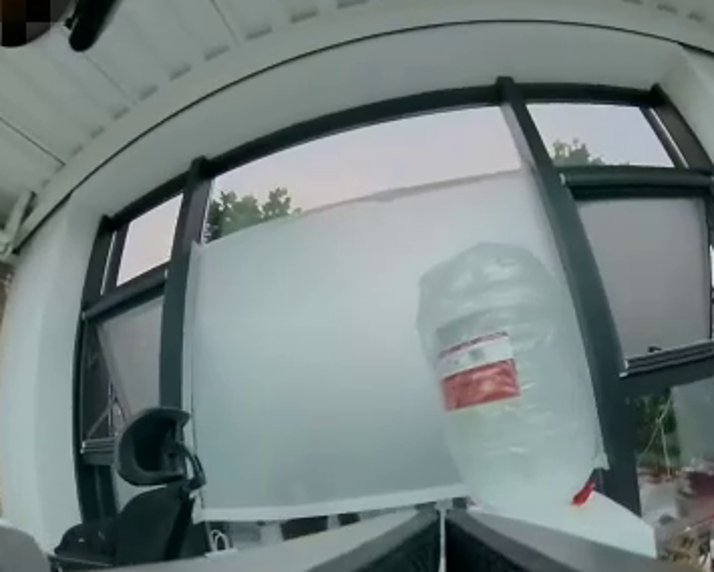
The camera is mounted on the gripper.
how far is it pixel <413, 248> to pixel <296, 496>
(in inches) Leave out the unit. 41.6
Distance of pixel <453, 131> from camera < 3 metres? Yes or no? Yes.
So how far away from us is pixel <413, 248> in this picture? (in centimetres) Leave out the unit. 121.3
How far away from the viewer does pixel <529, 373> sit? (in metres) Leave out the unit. 0.373
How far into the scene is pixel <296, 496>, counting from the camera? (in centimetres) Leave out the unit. 98.4
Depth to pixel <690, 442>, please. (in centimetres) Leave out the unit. 60.2
